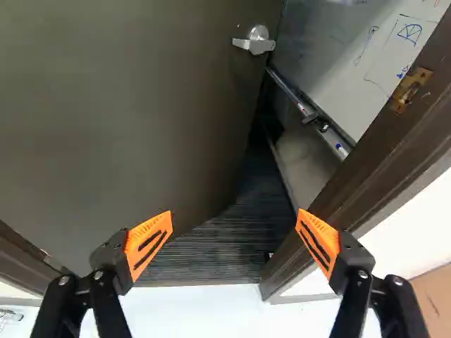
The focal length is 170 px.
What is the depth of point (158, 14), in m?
0.397
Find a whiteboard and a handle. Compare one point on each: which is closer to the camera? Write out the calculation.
Whiteboard: pixel (380, 55), depth ~ 63.2 cm
Handle: pixel (255, 41), depth ~ 55.2 cm
Comparison: 55.2 < 63.2
Closer to the camera: handle
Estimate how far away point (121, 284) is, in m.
0.111
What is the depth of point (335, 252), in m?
0.117
